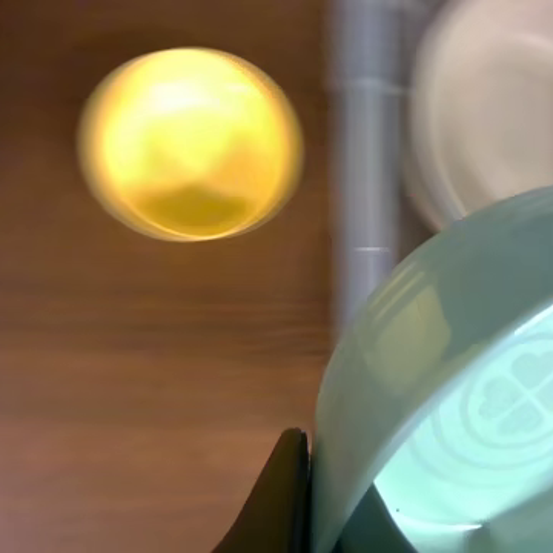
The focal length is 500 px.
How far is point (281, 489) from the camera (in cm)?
6.9
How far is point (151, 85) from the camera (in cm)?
32.7
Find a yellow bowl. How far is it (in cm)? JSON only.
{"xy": [189, 131], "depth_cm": 34.6}
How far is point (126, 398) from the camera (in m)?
0.33
